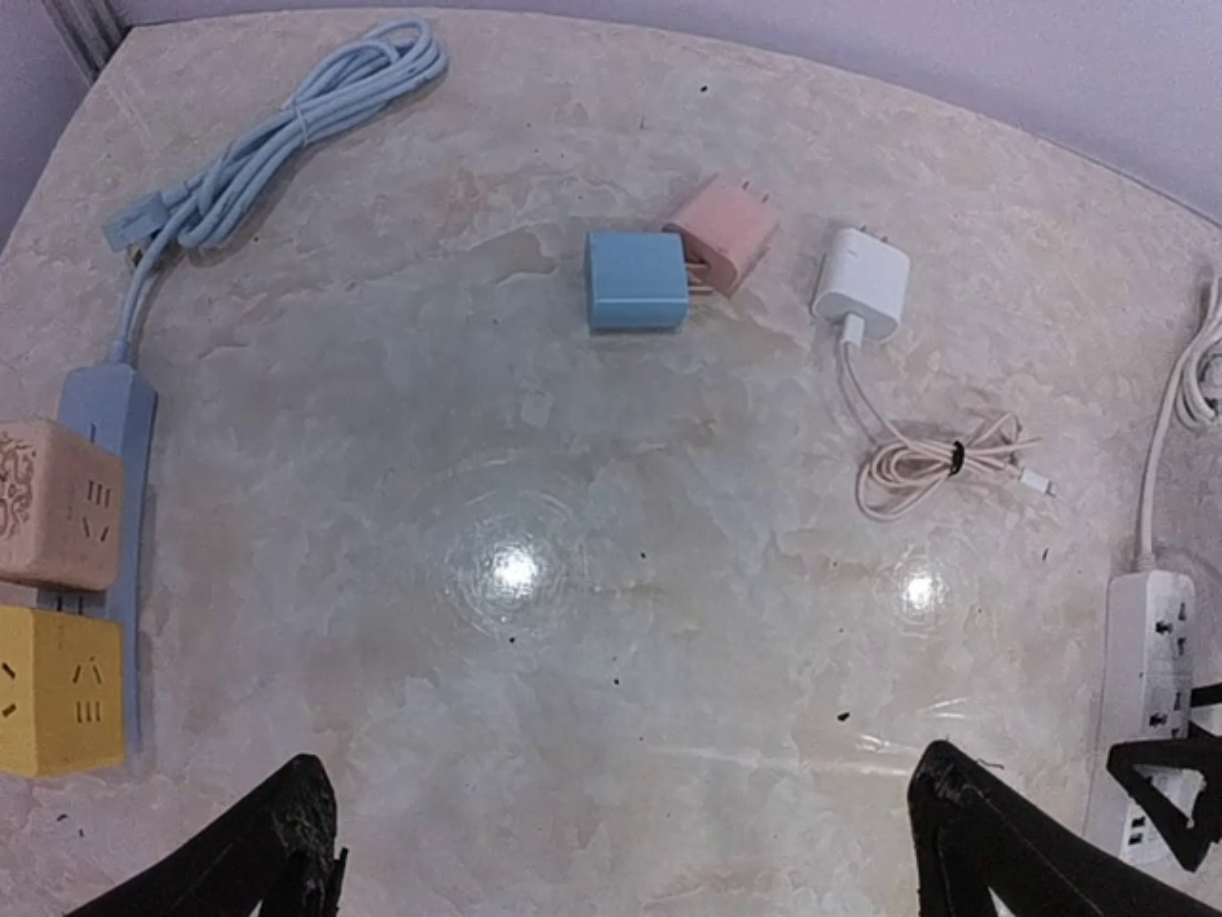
- To push the blue plug block @ (634, 268) away from the beige cube @ (62, 482), should I put my hand on the right or left side of the blue plug block @ (634, 268), as seen from the camera?
- left
- Assuming x increases rightward, does the beige cube @ (62, 482) have a smaller x-coordinate than the image's centre pixel?
- yes
- If a background remover erased everything farther away than the nearer of the blue plug block @ (634, 268) and the beige cube @ (62, 482), would the blue plug block @ (634, 268) survive?
- no
- If the blue plug block @ (634, 268) and the beige cube @ (62, 482) were slid sideways until both sat on one line of sight from the camera, which would be hidden behind the other, the blue plug block @ (634, 268) or the beige cube @ (62, 482)?
- the blue plug block
